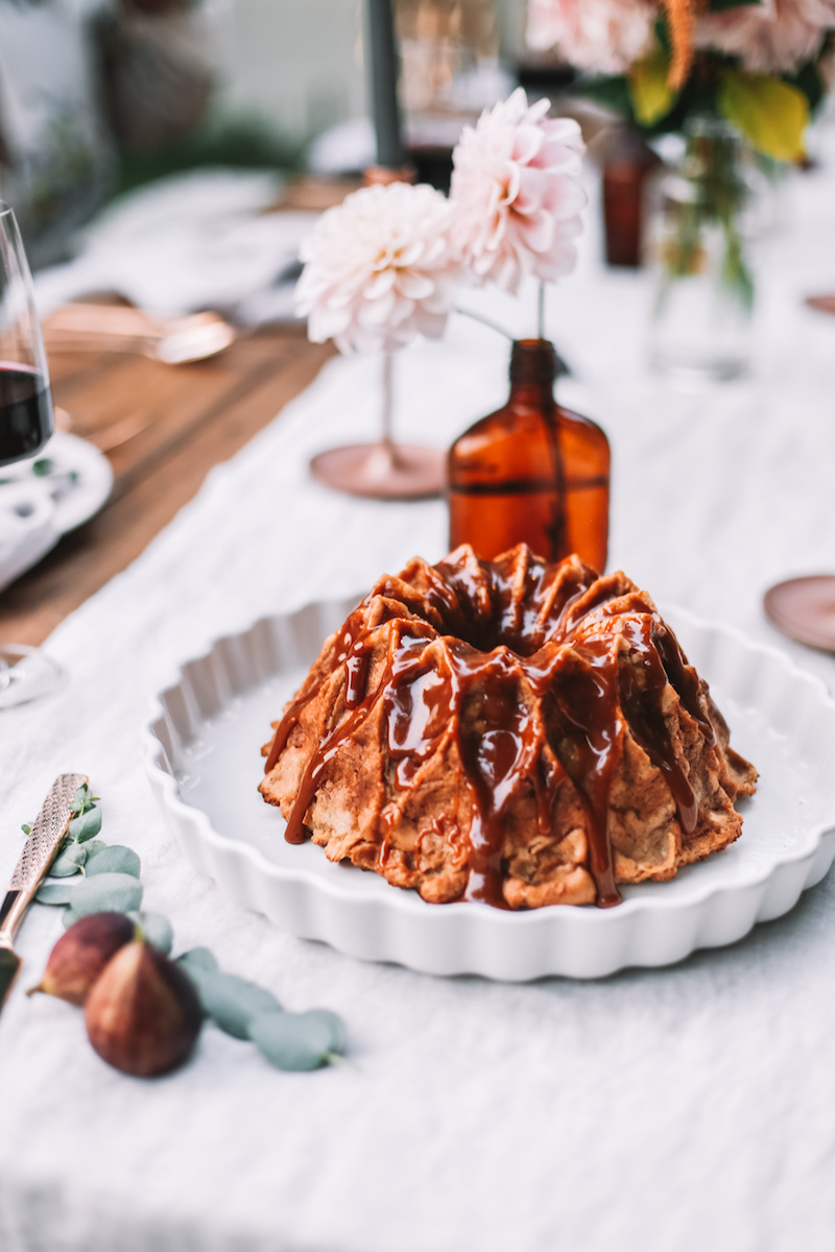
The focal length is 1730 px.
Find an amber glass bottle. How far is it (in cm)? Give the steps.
Location: (531, 472)
Edge pixels: (528, 339), (539, 555)
Apparent span = √((539 - 528)² + (555 - 339)²) = 216 px
Actual span ≈ 11.3 cm
Distance = focal length · actual span / apparent span = 1730 · 11.3 / 216 = 90.5 cm
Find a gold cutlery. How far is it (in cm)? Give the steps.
Location: (136, 333)
Edge pixels: (43, 326), (233, 338)
Apparent span = √((233 - 43)² + (338 - 326)²) = 190 px
Actual span ≈ 15.0 cm
Distance = focal length · actual span / apparent span = 1730 · 15.0 / 190 = 136.6 cm
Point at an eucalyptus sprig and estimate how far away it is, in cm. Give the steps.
Location: (198, 963)
Edge pixels: (23, 827), (320, 1065)
Apparent span = √((320 - 23)² + (1065 - 827)²) = 381 px
Actual span ≈ 15.6 cm
Distance = focal length · actual span / apparent span = 1730 · 15.6 / 381 = 70.8 cm
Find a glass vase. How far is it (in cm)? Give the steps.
Location: (704, 259)
Edge pixels: (698, 380), (709, 119)
Apparent span = √((709 - 698)² + (380 - 119)²) = 261 px
Actual span ≈ 18.5 cm
Distance = focal length · actual span / apparent span = 1730 · 18.5 / 261 = 122.6 cm
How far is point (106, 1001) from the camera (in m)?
0.677
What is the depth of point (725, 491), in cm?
112.7
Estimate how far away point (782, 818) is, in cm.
77.3
